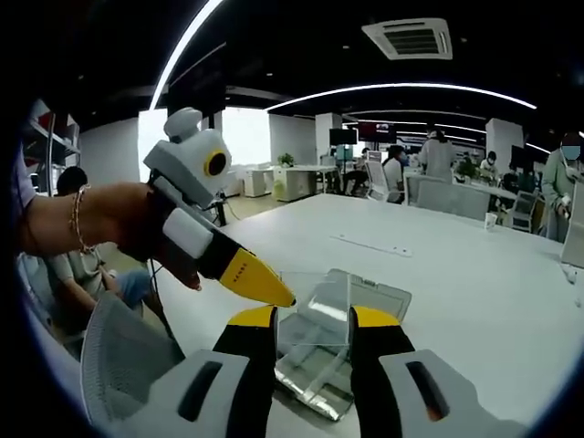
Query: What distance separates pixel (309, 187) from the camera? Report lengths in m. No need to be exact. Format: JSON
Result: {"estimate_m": 4.82}
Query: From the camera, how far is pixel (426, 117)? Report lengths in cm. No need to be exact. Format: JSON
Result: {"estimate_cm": 459}
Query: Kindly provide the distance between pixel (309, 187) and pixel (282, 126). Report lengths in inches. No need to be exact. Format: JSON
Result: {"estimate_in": 99}
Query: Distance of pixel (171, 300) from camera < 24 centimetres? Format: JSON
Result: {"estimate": false}
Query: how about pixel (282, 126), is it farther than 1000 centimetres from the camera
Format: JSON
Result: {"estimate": false}
